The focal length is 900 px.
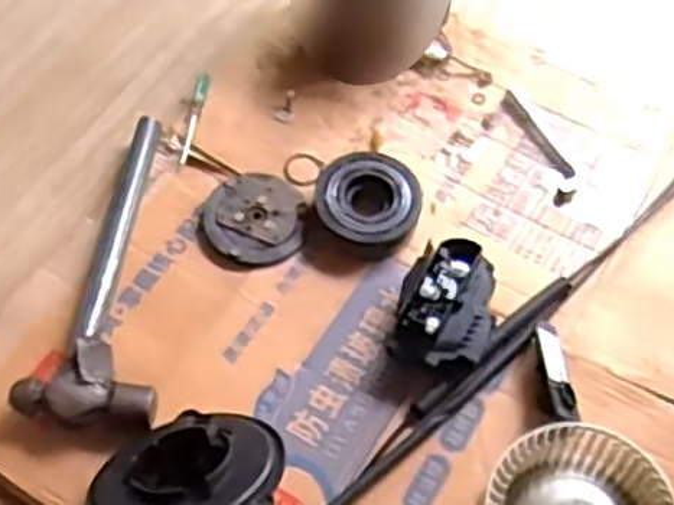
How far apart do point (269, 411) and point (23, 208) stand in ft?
1.109

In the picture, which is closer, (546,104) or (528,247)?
(528,247)

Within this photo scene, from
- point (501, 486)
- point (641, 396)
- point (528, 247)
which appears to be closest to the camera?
point (501, 486)

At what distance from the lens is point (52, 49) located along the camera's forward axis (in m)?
1.029

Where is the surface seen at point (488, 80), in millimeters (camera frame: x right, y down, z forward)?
(169, -193, 1005)

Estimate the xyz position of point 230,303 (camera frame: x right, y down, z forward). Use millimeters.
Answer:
(-100, 48, 843)

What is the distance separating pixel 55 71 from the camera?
1.012 meters

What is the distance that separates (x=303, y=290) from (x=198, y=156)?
0.188 meters

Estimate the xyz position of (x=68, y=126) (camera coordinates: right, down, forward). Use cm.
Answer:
(-28.8, -13.6, 96.7)

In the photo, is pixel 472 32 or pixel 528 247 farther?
pixel 472 32

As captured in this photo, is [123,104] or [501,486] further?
[123,104]

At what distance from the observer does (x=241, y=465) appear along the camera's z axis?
2.262ft

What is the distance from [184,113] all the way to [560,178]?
402mm

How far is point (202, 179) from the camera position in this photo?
0.914 metres

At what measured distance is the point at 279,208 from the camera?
0.890 m

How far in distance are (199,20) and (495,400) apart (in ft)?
1.858

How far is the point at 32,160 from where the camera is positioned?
940mm

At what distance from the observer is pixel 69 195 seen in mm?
920

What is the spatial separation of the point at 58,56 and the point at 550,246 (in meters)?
0.585

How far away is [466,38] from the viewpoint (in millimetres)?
1044

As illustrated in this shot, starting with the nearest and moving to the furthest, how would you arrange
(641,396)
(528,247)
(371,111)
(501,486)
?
(501,486), (641,396), (528,247), (371,111)

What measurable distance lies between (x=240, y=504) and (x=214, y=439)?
0.088 metres

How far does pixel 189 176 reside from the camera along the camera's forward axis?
912 millimetres
